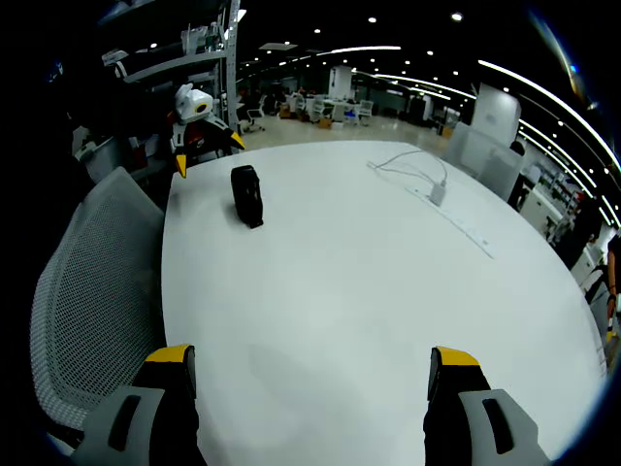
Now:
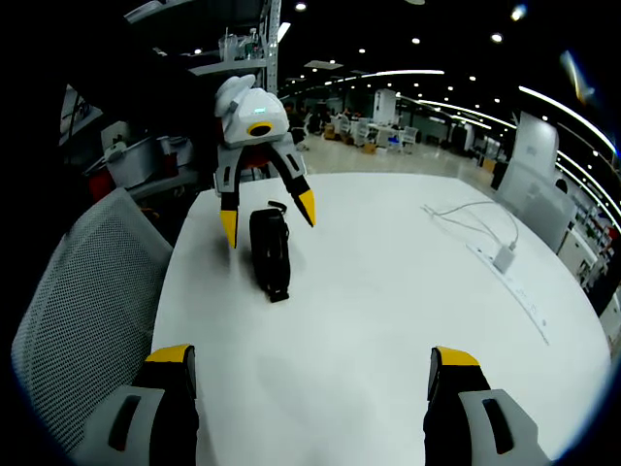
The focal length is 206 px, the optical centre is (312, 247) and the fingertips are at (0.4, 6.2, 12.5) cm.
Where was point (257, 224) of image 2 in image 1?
[236, 177]
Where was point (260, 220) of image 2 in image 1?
[238, 173]
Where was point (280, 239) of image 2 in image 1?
[255, 182]
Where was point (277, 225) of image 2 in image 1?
[250, 174]
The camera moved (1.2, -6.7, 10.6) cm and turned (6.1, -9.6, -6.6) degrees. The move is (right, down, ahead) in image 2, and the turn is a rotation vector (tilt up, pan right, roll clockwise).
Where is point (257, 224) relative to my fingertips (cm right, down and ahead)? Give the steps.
Same point in image 1: (236, 177)
Lens distortion: too large to triangulate
Estimated depth ≈ 25.0 cm
Right of the camera ≈ -6.9 cm
Down from the camera ≈ -2.9 cm
From the fingertips = (right, down, depth) - fingertips = (-6.9, -2.9, 25.0) - (0.4, 6.2, 12.5) = (-7.3, -9.1, 12.5) cm
Between the fingers? no
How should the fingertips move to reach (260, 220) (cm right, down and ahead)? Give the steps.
Same point in image 1: (238, 173)
Lens distortion: too large to triangulate
Estimated depth ≈ 24.8 cm
Right of the camera = (x - centre x) × depth / focal length = (260 - 312) × 24.8 / 206 = -6.3 cm
Down from the camera = (y - centre y) × depth / focal length = (220 - 247) × 24.8 / 206 = -3.3 cm
From the fingertips = (right, down, depth) - fingertips = (-6.3, -3.3, 24.8) - (0.4, 6.2, 12.5) = (-6.7, -9.5, 12.3) cm
Between the fingers? no
